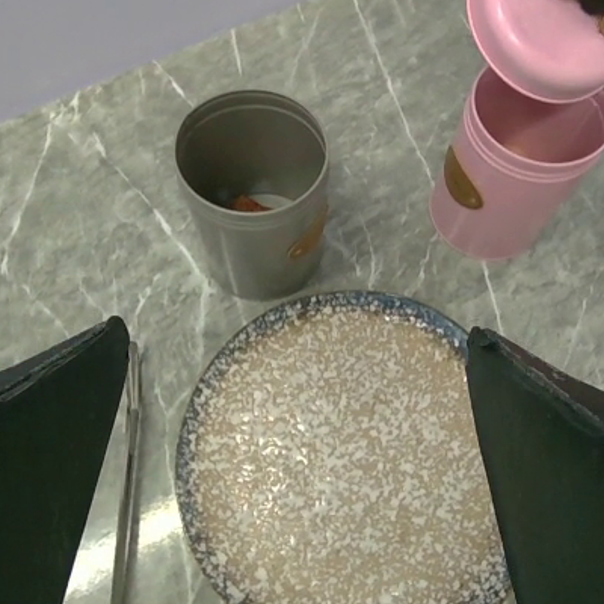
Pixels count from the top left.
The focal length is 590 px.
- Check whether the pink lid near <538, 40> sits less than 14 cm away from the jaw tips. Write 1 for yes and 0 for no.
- 0
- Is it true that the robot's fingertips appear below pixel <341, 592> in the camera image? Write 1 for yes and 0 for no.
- 0
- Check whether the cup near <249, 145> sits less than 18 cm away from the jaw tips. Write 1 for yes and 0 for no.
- 0
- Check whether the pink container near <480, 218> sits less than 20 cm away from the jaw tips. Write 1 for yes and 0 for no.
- 0
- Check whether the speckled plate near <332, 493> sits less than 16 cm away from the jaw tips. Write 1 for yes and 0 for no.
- 0
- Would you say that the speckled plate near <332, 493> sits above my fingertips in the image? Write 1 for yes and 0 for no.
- 0
